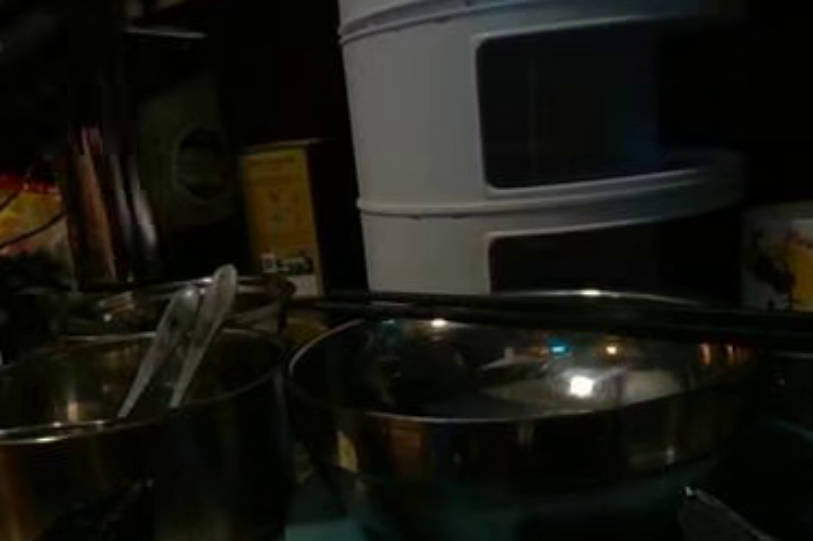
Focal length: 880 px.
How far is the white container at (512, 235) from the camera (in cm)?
49.6
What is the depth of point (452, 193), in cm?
47.7
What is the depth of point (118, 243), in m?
0.787
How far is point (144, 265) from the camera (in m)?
0.787
